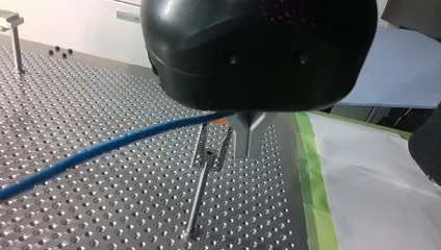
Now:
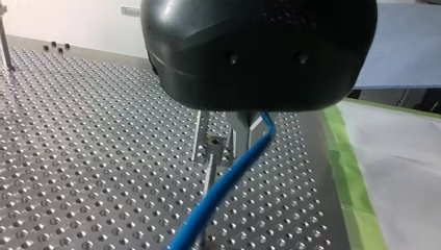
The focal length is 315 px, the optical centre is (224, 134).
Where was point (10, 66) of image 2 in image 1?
[21, 69]
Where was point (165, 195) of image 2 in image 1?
[162, 191]
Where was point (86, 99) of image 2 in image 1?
[92, 104]
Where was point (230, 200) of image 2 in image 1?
[215, 197]
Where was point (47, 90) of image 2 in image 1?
[56, 94]
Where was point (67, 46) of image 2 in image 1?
[70, 51]
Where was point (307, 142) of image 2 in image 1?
[281, 150]
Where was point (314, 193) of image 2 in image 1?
[283, 193]
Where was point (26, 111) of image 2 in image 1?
[39, 114]
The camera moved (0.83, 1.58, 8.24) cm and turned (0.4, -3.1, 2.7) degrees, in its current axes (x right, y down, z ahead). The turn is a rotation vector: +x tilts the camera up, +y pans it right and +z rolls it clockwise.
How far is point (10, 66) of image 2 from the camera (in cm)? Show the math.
Match in image 1: (21, 69)
Lens distortion: small
Without the rotation = (21, 69) rotated by (-0.4, 3.1, -2.7) degrees = (42, 82)
Shift in x = 42 - 10 = 32 px
Pixels from centre = 42 - 224 = -182 px
Depth = (focal length * move right - pixels from centre * move ahead) / shift = (315 * 0.83 - (-182) * 8.24) / 32 = (261.45 - (-1499.68)) / 32 = 1761.13 / 32 = 55.0 cm
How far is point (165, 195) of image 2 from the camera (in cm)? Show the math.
Match in image 1: (162, 191)
Lens distortion: small
Without the rotation = (162, 191) rotated by (-0.4, 3.1, -2.7) degrees = (182, 195)
Shift in x = 182 - 165 = 17 px
Pixels from centre = 182 - 224 = -42 px
Depth = (focal length * move right - pixels from centre * move ahead) / shift = (315 * 0.83 - (-42) * 8.24) / 17 = (261.45 - (-346.08)) / 17 = 607.53 / 17 = 35.7 cm
